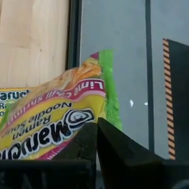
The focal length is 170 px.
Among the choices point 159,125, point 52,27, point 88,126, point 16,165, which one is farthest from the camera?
point 159,125

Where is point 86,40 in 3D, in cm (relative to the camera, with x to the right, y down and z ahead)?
(-6.4, -42.2, 133.1)

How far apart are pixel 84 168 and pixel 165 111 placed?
71.62 inches

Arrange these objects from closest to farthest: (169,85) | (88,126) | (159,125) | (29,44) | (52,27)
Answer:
(88,126)
(29,44)
(52,27)
(159,125)
(169,85)

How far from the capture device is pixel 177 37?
196.1cm

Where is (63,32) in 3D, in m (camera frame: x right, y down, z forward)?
(-0.057, -0.113, 0.304)

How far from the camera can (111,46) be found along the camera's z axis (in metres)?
1.456

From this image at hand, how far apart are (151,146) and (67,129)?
160.4 cm

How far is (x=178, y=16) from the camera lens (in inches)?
79.23

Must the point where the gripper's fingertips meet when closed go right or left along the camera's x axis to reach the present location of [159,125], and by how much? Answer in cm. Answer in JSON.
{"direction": "right", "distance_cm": 60.1}

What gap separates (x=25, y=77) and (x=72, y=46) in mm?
98

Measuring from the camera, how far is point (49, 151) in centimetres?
10.5

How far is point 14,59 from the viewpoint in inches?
10.02

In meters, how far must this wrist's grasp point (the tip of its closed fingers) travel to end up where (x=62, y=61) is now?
0.209

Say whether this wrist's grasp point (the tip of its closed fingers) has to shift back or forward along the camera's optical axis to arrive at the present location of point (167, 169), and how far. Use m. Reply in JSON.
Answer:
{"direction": "back", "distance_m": 0.074}

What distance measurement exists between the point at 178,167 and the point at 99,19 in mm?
1529

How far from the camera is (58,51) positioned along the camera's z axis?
294 millimetres

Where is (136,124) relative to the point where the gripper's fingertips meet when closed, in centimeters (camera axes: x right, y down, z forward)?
(35.5, 23.7, 139.1)

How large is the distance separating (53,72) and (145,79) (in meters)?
1.448

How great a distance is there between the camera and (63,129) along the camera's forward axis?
0.359 feet

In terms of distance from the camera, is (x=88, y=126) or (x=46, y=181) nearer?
(x=46, y=181)

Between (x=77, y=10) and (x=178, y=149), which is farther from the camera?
(x=178, y=149)

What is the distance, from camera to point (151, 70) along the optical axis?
1677 mm

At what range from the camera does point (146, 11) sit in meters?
1.740

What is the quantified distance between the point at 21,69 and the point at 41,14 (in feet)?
0.349

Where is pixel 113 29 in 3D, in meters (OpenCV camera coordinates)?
(0.161, -0.561, 1.489)

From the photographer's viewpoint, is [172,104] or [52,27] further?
[172,104]
